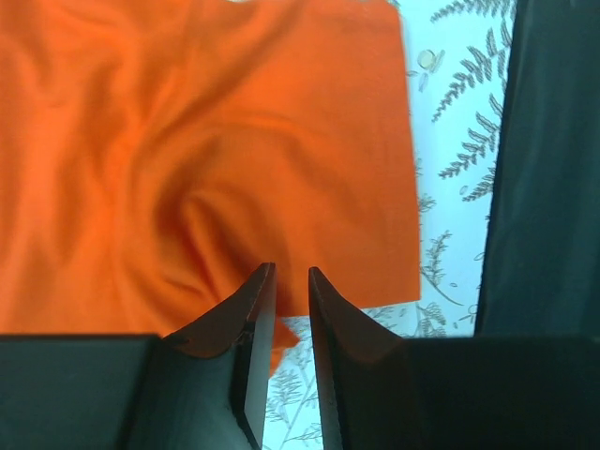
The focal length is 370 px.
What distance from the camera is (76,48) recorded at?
0.504 feet

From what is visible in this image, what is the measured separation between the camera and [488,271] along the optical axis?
0.690ft

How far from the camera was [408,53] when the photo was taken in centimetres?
16.2

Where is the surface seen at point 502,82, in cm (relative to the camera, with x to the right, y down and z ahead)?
(9.7, -6.8, 16.9)

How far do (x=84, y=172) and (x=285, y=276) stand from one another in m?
0.11

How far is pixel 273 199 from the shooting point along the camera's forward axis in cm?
18.2

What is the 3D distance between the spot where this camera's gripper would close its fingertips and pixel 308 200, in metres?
0.05

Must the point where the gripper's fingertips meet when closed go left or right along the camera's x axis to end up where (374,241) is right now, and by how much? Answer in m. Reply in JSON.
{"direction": "right", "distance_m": 0.045}

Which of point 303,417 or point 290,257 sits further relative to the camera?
point 303,417

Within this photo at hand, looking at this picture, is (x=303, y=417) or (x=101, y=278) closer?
(x=101, y=278)

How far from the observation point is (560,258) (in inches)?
8.25

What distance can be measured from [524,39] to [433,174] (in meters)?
0.07

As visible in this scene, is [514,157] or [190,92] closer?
[190,92]

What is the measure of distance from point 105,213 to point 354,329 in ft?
0.48

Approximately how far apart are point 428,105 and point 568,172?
8.6 centimetres

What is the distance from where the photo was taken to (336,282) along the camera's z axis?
0.667 feet

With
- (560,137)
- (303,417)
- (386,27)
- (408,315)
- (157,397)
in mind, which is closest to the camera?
(157,397)

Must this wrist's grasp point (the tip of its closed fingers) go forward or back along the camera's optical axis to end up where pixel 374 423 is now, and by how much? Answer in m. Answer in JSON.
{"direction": "back", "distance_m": 0.109}

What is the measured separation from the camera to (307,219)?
18.7cm

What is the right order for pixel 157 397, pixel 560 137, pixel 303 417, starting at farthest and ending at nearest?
pixel 303 417 > pixel 560 137 > pixel 157 397

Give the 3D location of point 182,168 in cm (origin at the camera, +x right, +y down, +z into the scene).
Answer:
(-5.1, -2.8, 17.0)

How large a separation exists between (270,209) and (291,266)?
0.04m

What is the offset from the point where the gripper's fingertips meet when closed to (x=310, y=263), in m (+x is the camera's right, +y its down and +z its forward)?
(0.011, 0.001, 0.049)

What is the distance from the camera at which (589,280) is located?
217 millimetres

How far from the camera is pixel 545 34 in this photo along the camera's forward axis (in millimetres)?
162

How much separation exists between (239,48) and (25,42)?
0.09m

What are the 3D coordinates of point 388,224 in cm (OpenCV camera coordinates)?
(5.0, -0.2, 19.3)
